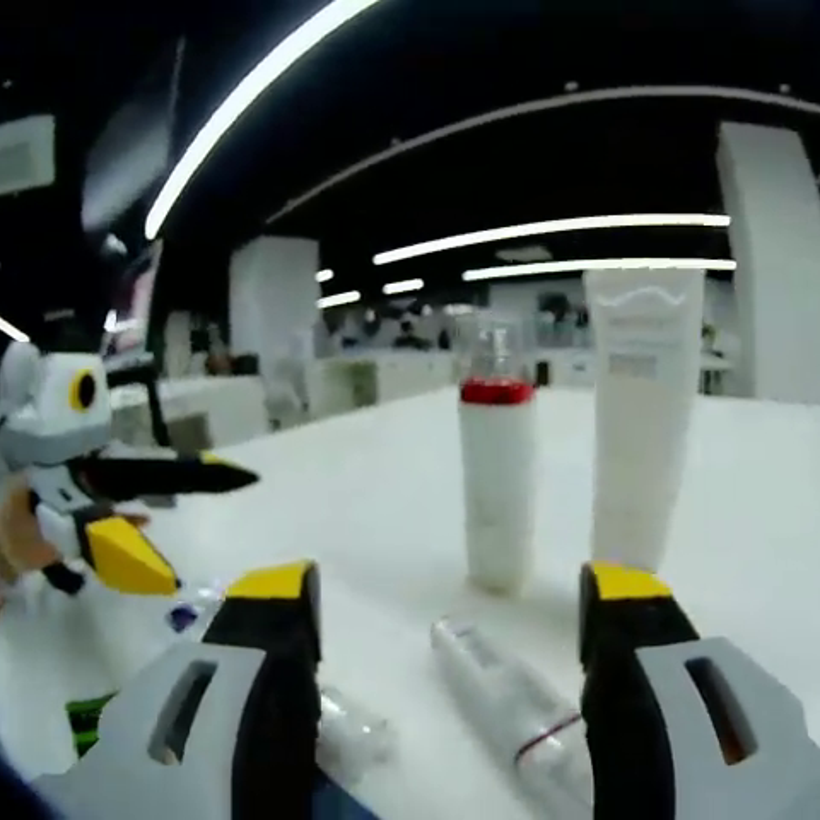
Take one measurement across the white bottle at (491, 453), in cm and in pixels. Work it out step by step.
Real span ≈ 4.1 cm
Edge pixels: (463, 455), (536, 451)
Apparent span = √((536 − 463)² + (455 − 451)²) = 73 px
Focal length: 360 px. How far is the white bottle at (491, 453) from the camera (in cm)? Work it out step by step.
Distance from the camera = focal length × real span / apparent span = 360 × 4.1 / 73 = 20.2 cm
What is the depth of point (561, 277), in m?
4.68
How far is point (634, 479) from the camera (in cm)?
15.5
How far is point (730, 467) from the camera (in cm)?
34.2
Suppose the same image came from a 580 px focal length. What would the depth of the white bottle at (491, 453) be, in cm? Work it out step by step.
Distance from the camera = focal length × real span / apparent span = 580 × 4.1 / 73 = 32.6 cm
